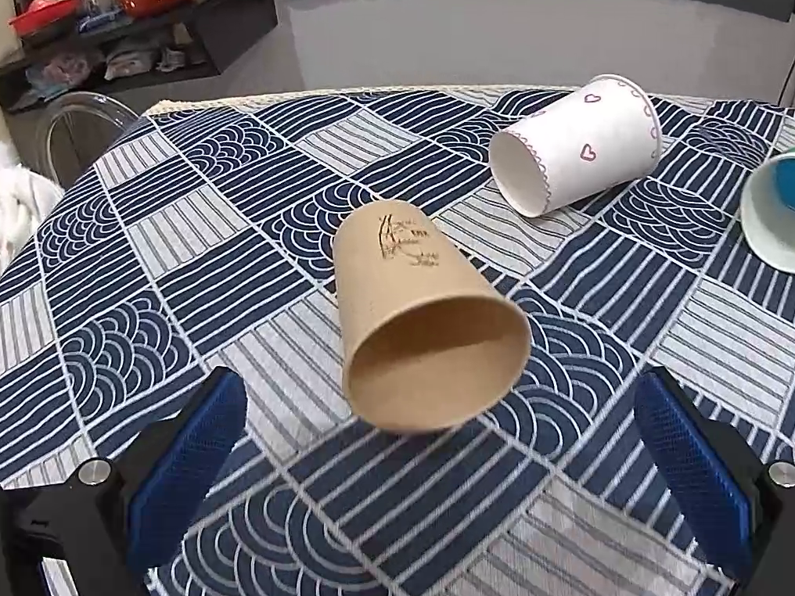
**Question:** Edge to edge, how wide is the heart-print cup at x=597, y=138?
A) 0.115 meters
B) 0.232 meters
C) 0.057 meters
D) 0.028 meters
**Answer:** C

**Question:** Which is farther away in this picture, the heart-print cup at x=597, y=138 or the brown paper cup at x=437, y=346?
A) the brown paper cup
B) the heart-print cup
**Answer:** B

